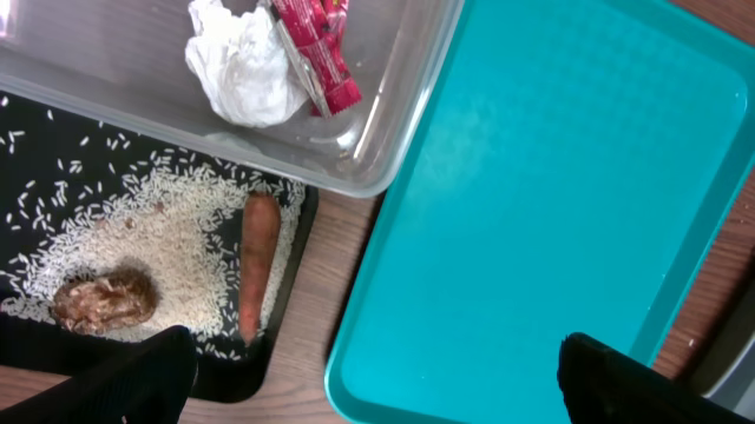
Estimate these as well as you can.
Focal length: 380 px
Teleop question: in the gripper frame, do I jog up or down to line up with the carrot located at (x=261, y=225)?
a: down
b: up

a

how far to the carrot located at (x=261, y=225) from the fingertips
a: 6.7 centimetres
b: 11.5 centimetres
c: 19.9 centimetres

c

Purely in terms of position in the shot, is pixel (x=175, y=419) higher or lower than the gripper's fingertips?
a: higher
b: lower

b

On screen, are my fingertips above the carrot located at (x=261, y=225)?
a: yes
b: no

b

